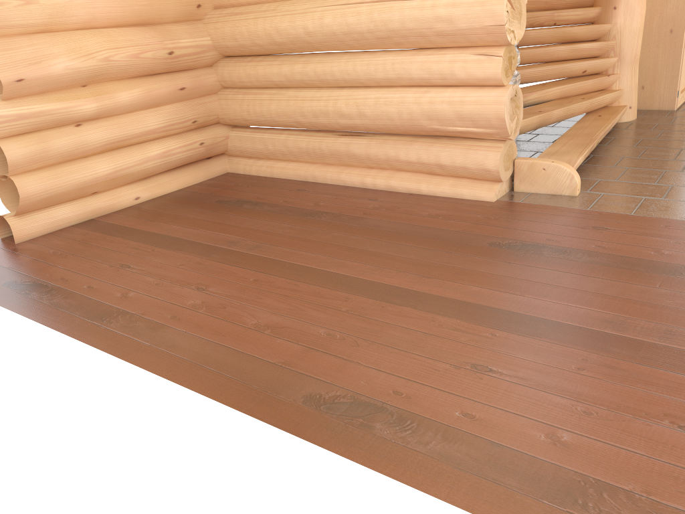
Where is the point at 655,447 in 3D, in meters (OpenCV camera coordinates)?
(1.11, 0.67, 2.09)

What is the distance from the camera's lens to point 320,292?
3492 millimetres

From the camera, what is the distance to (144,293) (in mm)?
3694

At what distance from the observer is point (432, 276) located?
355cm

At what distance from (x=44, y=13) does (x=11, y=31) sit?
30 centimetres

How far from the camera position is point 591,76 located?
6.84m

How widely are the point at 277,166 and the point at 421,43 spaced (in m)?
2.01

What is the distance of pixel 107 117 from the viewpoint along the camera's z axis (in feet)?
17.4

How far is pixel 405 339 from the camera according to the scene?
9.56ft

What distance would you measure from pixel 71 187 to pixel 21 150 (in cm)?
49

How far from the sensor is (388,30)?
4728 mm

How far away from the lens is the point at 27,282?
4025mm

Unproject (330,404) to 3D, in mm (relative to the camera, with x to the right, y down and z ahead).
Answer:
(-52, 617, 2483)

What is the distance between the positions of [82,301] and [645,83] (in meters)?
7.13

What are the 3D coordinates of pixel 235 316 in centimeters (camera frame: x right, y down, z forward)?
(-60, 33, 329)

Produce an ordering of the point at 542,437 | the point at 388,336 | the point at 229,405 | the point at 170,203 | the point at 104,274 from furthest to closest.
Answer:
the point at 170,203 → the point at 104,274 → the point at 388,336 → the point at 229,405 → the point at 542,437

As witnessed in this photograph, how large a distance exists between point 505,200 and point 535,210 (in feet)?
1.10

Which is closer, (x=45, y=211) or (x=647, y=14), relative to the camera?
(x=45, y=211)

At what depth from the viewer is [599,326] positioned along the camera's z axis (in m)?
2.87

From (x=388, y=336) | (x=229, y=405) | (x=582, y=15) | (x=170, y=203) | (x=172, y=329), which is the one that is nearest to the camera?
(x=229, y=405)

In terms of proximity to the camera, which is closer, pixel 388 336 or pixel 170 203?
pixel 388 336

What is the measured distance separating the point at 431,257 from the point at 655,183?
2298 millimetres

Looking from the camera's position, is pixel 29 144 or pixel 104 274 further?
pixel 29 144
